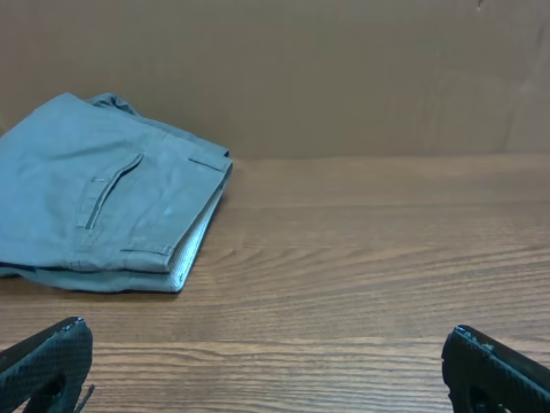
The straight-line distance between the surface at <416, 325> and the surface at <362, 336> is 1.9 in.
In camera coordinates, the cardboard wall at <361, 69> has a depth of 21.3 in.
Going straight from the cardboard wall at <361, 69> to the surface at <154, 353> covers 18.1 in.
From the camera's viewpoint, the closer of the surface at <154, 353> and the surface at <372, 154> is the surface at <154, 353>.
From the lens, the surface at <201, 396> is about 10.1 in away.
